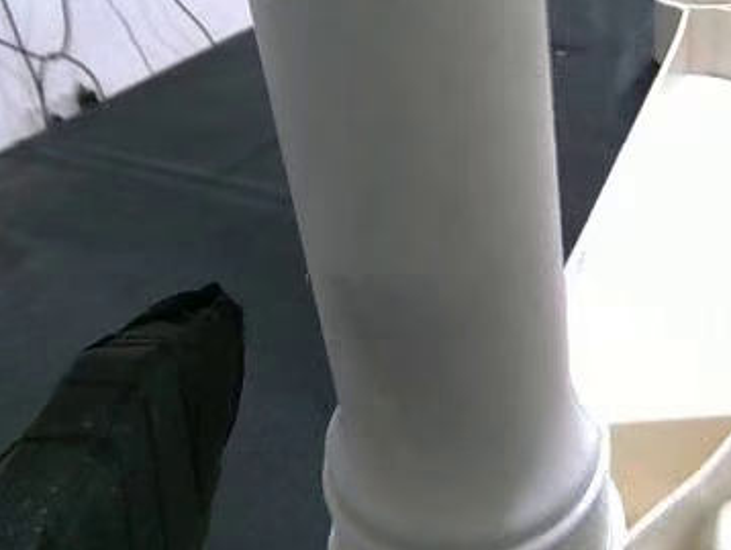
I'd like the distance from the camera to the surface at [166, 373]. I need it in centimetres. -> 8.5 centimetres
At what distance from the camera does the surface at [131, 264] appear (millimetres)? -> 340 millimetres
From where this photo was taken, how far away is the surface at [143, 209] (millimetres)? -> 381 millimetres
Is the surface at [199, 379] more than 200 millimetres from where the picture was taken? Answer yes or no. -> no
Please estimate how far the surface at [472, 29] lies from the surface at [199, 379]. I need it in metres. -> 0.050 metres
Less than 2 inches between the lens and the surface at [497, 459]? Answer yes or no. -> no
